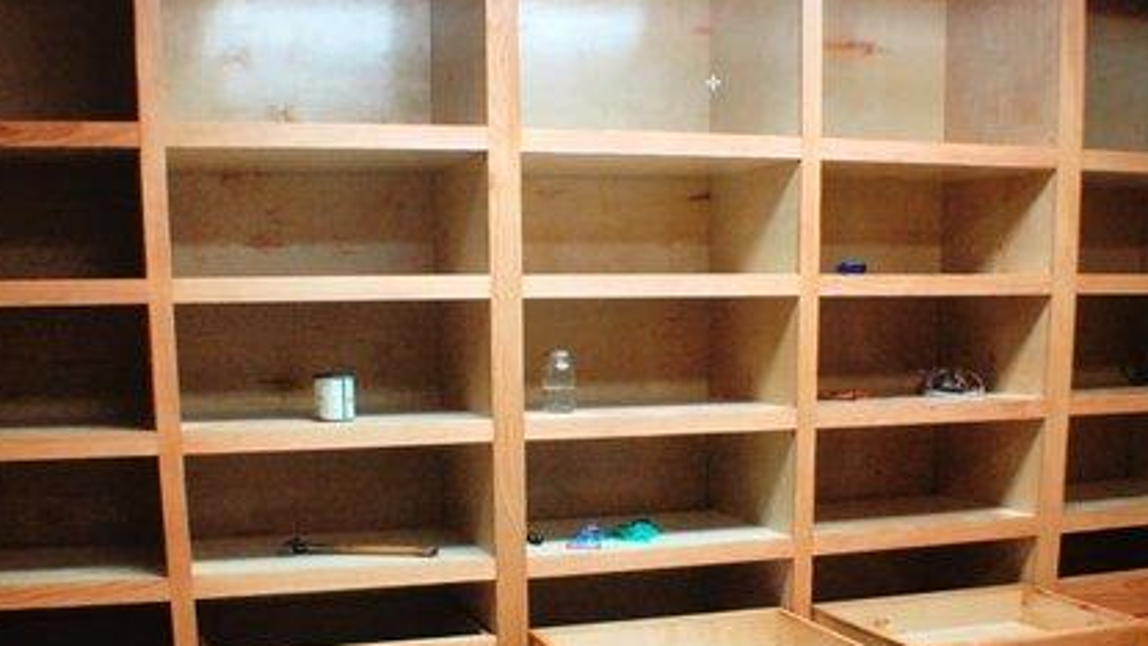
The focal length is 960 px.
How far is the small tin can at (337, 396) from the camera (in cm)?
211.3
